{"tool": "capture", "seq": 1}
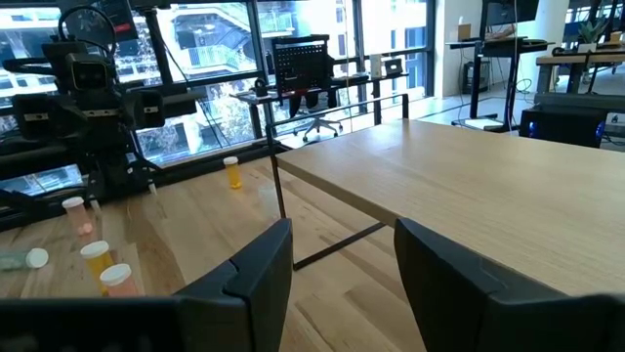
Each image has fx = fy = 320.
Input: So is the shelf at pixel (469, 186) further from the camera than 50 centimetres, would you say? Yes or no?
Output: No
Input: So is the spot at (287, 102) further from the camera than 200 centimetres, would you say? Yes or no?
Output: Yes
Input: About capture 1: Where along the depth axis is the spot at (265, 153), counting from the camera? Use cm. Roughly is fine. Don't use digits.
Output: Eighty-one centimetres
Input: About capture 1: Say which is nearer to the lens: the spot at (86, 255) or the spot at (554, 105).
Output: The spot at (86, 255)
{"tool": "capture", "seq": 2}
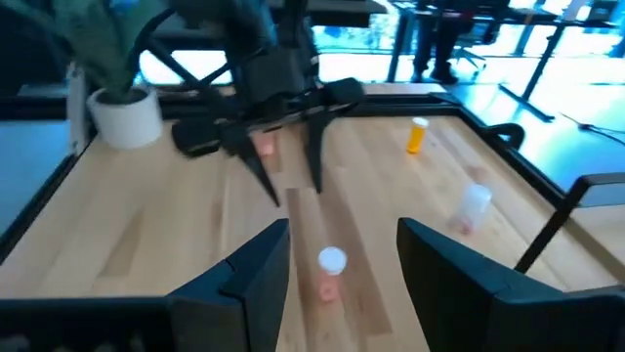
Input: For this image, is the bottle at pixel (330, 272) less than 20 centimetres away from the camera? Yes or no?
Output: No
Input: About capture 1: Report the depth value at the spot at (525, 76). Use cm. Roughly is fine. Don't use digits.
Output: Three hundred thirty-one centimetres
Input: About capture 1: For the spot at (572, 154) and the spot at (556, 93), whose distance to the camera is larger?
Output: The spot at (556, 93)
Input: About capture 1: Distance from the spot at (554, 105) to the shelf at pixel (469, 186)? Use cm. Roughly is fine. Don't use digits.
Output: Two hundred seventy-six centimetres
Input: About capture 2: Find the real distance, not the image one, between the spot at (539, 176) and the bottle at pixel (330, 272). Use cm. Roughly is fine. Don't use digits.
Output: Forty-three centimetres
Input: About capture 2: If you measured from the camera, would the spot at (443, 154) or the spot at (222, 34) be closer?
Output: The spot at (222, 34)
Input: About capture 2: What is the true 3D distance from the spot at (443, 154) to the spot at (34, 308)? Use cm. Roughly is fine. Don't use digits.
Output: Sixty centimetres
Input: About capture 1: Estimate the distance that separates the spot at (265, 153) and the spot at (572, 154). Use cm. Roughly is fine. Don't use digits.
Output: Sixty-five centimetres
